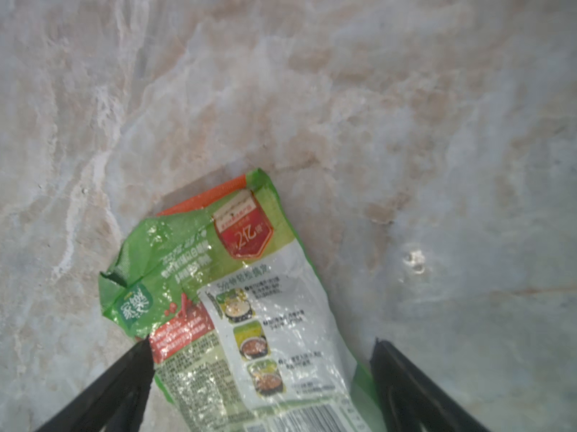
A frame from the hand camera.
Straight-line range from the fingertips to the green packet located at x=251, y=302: 2.1cm.
